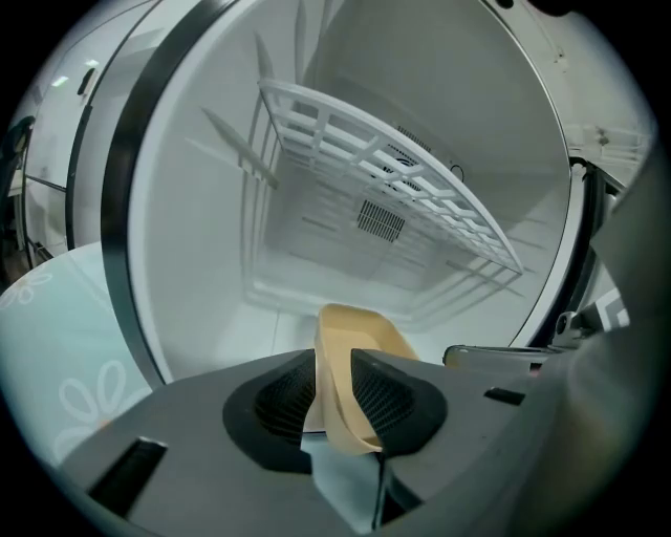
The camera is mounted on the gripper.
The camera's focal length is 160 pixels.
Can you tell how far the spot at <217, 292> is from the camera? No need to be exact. 106 mm
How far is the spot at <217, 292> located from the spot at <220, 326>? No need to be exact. 49 mm
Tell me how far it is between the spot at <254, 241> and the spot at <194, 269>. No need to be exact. 119 mm
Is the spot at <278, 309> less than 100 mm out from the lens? nope
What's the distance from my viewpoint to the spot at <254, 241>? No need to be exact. 179 mm
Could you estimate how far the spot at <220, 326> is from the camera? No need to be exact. 129 mm
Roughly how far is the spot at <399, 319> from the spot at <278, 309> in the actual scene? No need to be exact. 259 mm
